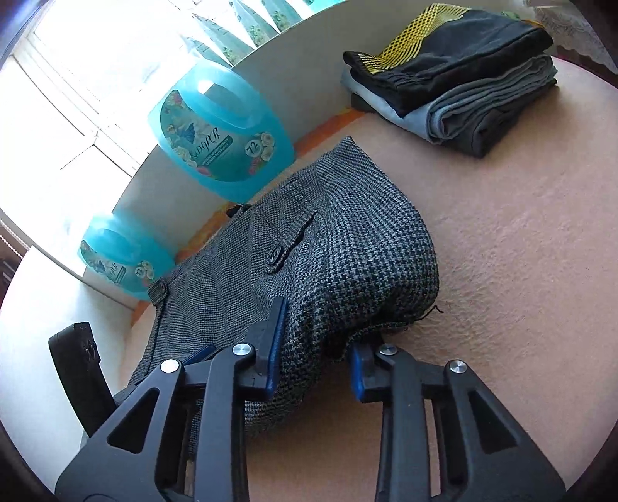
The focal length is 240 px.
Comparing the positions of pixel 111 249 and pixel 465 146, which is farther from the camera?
pixel 111 249

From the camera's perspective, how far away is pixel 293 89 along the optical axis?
13.27 inches

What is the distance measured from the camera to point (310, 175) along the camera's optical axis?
226 mm

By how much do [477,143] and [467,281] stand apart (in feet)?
0.41

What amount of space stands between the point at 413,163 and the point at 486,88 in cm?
11.7

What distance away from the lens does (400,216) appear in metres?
0.12

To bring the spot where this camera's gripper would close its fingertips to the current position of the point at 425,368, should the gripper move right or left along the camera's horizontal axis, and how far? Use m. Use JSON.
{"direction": "right", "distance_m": 0.041}

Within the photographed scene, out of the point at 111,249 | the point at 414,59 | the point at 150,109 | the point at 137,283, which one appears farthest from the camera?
the point at 137,283

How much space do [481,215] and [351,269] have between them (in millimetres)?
124

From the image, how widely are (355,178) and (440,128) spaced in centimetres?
9.5

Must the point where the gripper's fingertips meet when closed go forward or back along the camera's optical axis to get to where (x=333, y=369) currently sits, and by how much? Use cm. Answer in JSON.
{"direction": "forward", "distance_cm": 2.1}

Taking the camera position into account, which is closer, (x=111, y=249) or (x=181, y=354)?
(x=181, y=354)

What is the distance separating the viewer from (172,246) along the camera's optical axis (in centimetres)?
46.9

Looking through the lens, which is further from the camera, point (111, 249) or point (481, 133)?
point (111, 249)

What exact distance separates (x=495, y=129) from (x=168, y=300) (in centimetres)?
47.7

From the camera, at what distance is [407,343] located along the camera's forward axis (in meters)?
0.13

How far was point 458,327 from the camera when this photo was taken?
0.12 metres

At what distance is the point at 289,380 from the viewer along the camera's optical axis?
0.10m

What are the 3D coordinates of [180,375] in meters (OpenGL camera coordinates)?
(-0.045, -0.046, -0.064)

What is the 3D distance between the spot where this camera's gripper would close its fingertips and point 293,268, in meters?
0.05

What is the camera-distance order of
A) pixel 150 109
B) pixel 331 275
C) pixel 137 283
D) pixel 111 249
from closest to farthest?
1. pixel 331 275
2. pixel 150 109
3. pixel 111 249
4. pixel 137 283

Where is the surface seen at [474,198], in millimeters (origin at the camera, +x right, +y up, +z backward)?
(131, 37, -154)

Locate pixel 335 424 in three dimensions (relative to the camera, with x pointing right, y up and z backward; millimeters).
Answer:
(17, -120, -124)

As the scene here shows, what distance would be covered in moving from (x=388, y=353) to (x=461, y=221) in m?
0.13

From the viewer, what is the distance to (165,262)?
43.9 centimetres

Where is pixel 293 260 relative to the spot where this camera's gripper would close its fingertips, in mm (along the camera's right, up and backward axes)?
(-13, 25, -52)

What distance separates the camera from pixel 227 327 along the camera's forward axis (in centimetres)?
21.2
